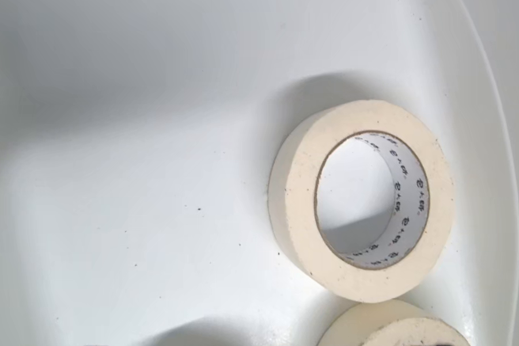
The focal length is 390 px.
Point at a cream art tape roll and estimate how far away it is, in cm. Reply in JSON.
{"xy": [374, 273], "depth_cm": 23.5}
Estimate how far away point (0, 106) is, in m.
0.217
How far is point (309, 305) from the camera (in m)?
0.260
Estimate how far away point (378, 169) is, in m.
0.277
